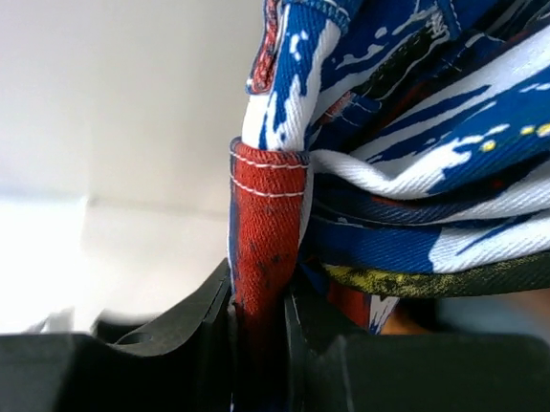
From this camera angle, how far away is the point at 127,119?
55.6cm

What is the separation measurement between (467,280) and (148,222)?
901mm

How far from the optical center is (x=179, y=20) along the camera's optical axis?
394mm

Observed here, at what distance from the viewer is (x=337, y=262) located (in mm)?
120

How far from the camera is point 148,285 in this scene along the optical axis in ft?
2.933

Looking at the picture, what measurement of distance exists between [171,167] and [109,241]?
0.958 ft

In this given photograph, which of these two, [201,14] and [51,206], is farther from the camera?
[51,206]

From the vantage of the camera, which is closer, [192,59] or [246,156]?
[246,156]

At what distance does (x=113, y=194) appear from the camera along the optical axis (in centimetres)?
86.8

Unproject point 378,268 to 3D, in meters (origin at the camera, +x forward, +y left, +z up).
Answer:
(0.115, -0.032, -0.019)

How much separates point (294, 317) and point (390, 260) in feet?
0.137

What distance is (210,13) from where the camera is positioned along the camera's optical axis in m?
0.388

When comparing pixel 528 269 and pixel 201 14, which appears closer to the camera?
pixel 528 269

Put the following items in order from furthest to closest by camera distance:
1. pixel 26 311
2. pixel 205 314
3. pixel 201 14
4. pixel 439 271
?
pixel 26 311 > pixel 201 14 > pixel 439 271 > pixel 205 314

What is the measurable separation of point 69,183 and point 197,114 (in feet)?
1.340

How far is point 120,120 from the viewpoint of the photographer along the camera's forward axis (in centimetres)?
55.7

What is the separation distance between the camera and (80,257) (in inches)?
34.01

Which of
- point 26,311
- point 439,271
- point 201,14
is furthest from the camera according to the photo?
point 26,311

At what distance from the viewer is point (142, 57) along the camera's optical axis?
0.441 m

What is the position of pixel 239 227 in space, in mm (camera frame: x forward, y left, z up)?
(100, 9, -6)

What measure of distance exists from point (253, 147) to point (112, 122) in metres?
0.538

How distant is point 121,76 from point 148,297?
57.2 centimetres

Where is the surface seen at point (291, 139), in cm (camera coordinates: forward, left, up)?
(9.3, -0.4, 1.6)
